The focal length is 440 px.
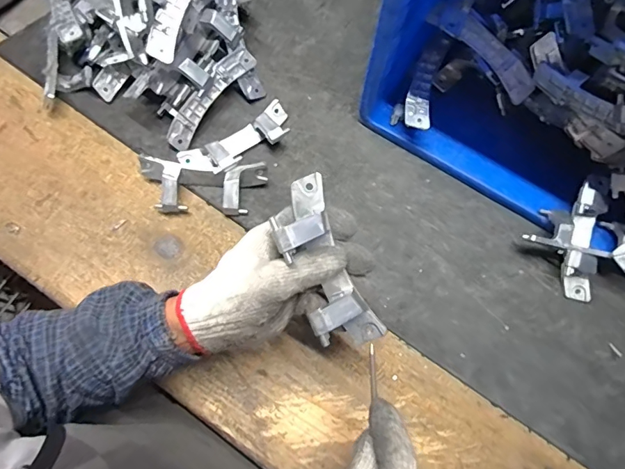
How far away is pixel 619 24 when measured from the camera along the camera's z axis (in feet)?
1.61

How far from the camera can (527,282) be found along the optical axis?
53.0 cm

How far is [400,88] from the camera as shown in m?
0.58

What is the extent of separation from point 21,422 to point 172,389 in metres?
0.15

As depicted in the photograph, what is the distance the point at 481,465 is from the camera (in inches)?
18.18

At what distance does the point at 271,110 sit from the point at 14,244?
1.160 feet

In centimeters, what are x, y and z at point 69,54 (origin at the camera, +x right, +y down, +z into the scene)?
(-33.3, -24.6, 59.9)

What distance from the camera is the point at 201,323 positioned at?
0.35 meters

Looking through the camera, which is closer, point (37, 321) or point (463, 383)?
point (37, 321)

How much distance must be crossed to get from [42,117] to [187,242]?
10.60 inches

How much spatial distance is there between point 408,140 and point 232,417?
15.68 inches

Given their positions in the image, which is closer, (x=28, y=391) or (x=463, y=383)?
(x=28, y=391)

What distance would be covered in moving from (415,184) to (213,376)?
34.0 cm

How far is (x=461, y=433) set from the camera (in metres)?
0.47

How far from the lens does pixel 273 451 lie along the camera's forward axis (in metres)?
0.46

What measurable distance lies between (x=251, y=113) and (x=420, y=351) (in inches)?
14.85

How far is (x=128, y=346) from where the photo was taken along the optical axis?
14.27 inches

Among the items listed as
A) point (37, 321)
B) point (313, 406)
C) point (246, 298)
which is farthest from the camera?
point (313, 406)

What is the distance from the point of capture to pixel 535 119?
1.873 feet

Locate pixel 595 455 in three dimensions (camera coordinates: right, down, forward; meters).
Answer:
(0.302, 0.236, 0.468)

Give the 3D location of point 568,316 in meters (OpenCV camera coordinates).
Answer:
(0.304, 0.098, 0.521)

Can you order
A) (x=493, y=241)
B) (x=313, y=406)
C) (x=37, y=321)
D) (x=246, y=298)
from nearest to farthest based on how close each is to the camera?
(x=246, y=298) → (x=37, y=321) → (x=313, y=406) → (x=493, y=241)
